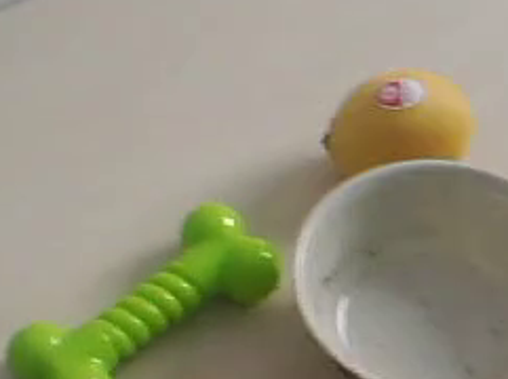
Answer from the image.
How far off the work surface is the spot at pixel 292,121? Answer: 0 mm
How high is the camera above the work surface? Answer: 420 mm
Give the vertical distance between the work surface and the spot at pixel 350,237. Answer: 29 mm
